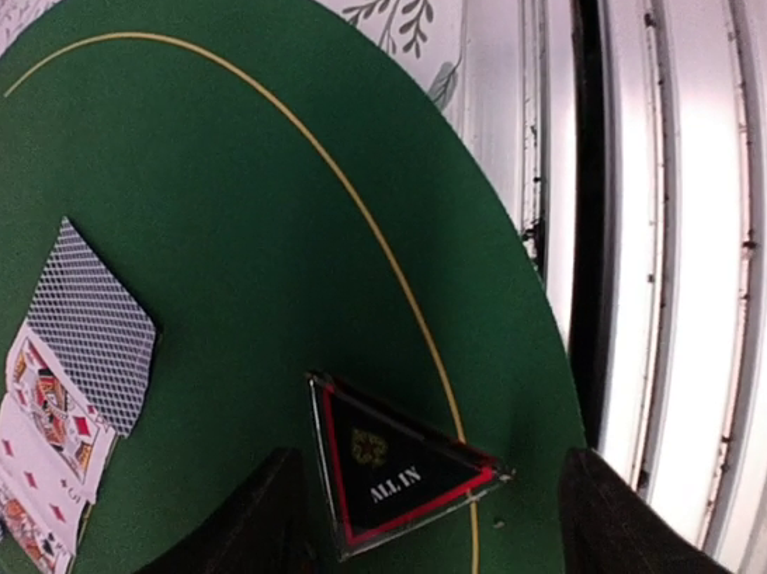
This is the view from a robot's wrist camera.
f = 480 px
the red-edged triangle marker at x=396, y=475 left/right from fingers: left: 11 millimeters
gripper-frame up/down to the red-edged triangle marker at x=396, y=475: down: 36 millimeters
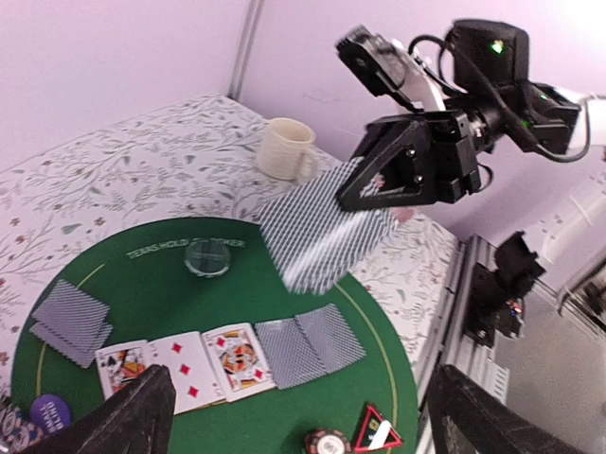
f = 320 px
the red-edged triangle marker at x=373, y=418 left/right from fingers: right: 83 millimeters
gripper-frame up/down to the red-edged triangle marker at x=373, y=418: down: 253 millimeters
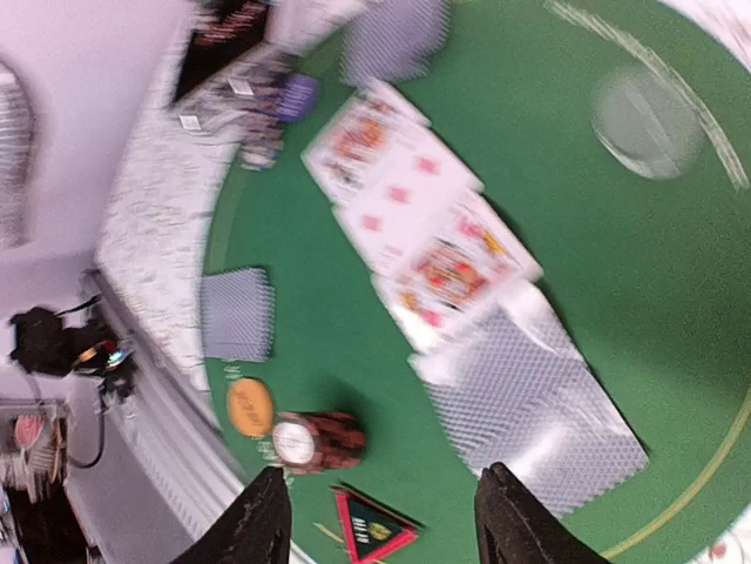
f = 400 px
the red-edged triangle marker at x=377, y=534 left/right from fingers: left: 1 millimeter
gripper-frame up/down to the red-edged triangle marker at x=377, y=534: down: 160 millimeters
